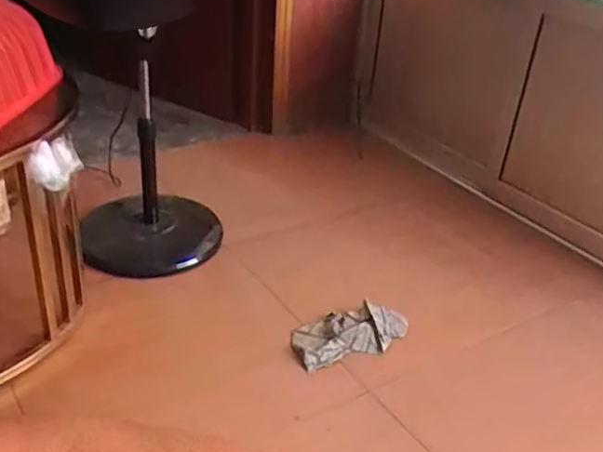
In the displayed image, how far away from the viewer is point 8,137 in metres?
1.076

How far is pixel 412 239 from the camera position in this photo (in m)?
1.925

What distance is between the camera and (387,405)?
4.071 feet

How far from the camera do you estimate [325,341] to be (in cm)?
134.2

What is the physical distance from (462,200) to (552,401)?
821mm

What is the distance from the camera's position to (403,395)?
4.104 ft

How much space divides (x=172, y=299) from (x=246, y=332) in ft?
0.573

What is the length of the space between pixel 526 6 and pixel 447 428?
45.79 inches

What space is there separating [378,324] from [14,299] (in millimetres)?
835

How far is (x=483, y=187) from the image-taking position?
196.3 cm

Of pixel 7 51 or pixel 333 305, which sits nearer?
pixel 7 51

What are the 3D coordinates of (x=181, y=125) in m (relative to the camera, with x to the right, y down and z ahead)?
(-0.407, -0.343, 2.189)

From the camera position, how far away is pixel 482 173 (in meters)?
1.973

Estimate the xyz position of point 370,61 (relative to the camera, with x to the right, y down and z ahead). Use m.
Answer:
(0.264, -0.626, 2.505)

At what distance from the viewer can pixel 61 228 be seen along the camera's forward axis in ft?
4.441

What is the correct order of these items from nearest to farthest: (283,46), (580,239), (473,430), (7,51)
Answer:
(7,51), (473,430), (580,239), (283,46)

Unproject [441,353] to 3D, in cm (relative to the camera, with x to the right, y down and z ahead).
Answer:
(29.3, 26.8, 135.7)

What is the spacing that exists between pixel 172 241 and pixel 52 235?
368 mm

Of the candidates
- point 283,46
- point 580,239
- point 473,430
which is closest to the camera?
point 473,430

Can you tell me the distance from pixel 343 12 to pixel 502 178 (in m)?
0.906

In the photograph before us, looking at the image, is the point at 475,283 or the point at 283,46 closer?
the point at 475,283

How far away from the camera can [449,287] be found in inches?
70.57

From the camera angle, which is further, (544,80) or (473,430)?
(544,80)
